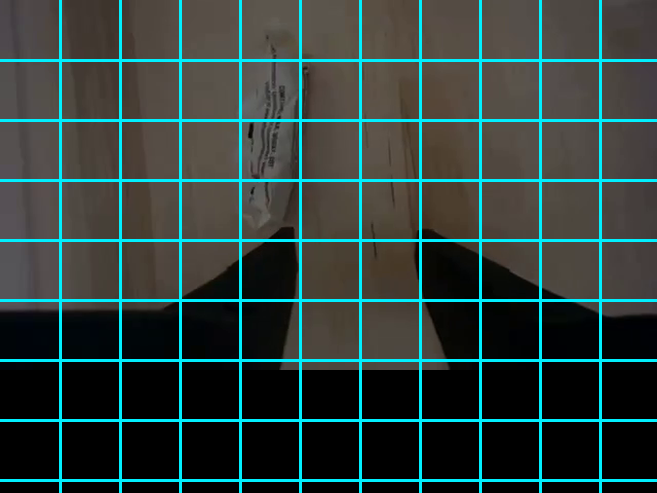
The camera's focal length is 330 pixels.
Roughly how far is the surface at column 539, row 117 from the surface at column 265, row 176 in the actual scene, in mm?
They're about 117 mm apart.
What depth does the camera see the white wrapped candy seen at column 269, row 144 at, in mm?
Somewhere near 130 mm.
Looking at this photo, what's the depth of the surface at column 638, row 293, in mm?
Estimated at 134 mm.
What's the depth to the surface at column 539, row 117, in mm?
Close to 140 mm.
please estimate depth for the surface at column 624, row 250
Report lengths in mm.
It's 136 mm away.
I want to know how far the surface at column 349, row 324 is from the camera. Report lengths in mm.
It's about 134 mm away.
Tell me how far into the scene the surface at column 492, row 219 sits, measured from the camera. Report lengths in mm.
Looks like 137 mm.
